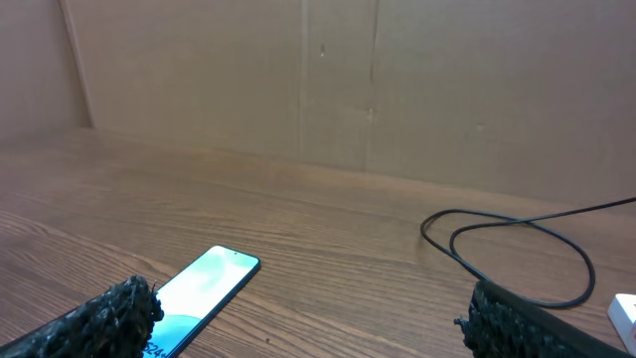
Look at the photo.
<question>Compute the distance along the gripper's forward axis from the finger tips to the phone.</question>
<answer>Close to 19.3 cm.</answer>
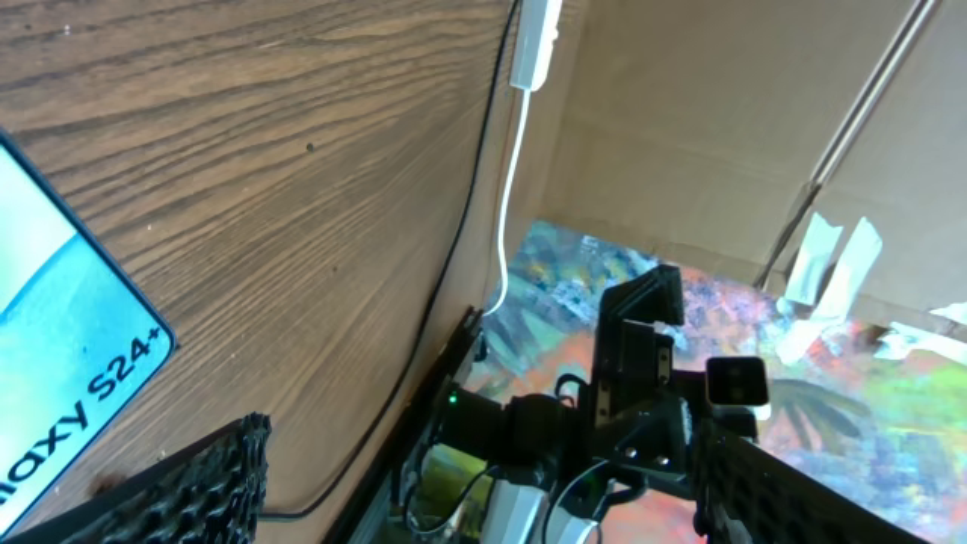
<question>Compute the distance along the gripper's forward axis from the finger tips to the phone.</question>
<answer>Close to 3.9 cm.</answer>
